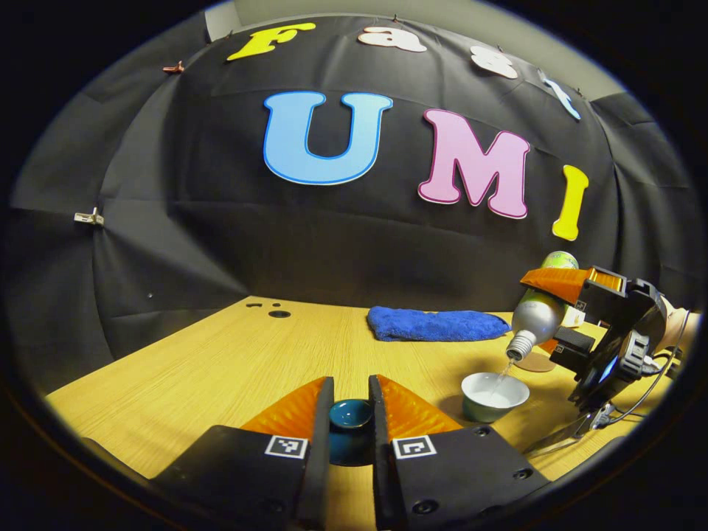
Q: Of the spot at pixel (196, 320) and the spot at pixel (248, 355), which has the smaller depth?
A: The spot at pixel (248, 355).
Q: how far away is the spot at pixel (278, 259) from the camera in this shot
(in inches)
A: About 24in.
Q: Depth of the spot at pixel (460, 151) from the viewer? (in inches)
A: About 21in.
